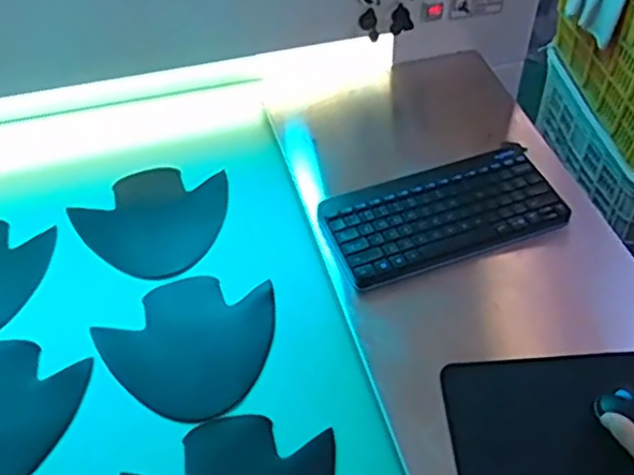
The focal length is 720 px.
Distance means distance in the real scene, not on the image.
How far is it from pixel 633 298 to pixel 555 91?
4.378 feet

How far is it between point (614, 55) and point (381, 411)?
4.365 feet

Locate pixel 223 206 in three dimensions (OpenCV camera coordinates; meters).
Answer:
(-0.121, -0.040, 0.946)

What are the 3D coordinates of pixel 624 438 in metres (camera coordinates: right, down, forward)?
(0.286, 0.187, 0.647)

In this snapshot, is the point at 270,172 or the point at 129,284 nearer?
the point at 129,284

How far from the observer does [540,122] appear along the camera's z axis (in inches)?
83.29

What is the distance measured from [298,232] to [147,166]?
0.804 ft

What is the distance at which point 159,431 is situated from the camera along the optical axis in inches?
28.62

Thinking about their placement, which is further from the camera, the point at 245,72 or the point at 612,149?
the point at 612,149

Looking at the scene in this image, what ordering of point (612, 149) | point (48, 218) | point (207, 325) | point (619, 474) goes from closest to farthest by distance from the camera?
point (619, 474), point (207, 325), point (48, 218), point (612, 149)

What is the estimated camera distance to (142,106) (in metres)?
1.13

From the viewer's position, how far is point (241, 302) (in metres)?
0.83

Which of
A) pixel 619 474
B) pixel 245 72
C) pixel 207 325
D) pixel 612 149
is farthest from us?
pixel 612 149

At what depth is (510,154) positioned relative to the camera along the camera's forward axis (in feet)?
3.02

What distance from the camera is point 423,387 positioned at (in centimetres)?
72.7

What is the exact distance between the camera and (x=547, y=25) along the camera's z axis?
7.477ft

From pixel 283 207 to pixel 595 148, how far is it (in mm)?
1156

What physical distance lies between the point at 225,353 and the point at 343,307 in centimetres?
14.0

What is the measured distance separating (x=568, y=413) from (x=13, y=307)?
625mm

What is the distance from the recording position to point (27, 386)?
76.8cm

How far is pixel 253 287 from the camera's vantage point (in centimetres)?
85.1

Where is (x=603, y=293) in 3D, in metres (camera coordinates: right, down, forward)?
(0.333, 0.065, 0.816)

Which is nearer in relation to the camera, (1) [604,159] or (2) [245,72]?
(2) [245,72]
